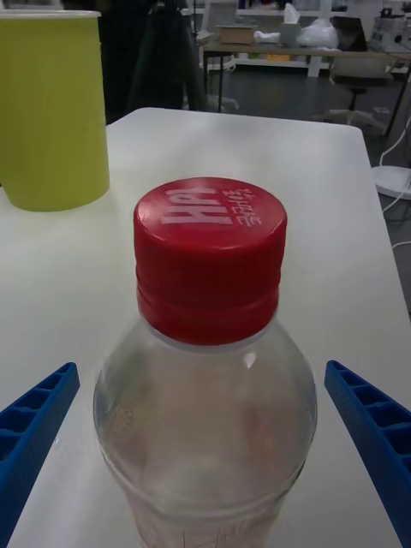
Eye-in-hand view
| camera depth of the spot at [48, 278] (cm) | 37.6 |
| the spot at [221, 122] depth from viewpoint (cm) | 85.6 |
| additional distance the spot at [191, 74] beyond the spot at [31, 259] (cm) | 95.0 |
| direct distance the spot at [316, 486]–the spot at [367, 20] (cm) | 362.2 |
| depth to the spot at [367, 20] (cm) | 275.6 |
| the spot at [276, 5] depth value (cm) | 390.3 |
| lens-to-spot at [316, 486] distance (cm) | 21.7 |
